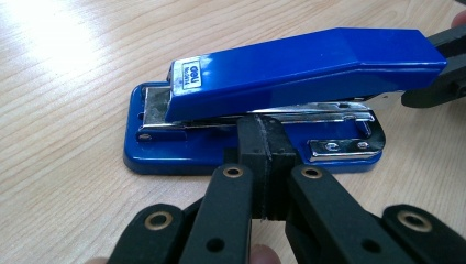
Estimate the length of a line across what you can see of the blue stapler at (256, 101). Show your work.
True size ≈ 13.0 cm
Endpoints: (130, 103), (396, 99)
Size in pixels = sqrt((396 - 130)^2 + (103 - 99)^2) = 266 px
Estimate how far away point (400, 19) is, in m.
0.241
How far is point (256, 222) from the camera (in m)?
0.106
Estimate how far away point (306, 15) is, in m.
0.214
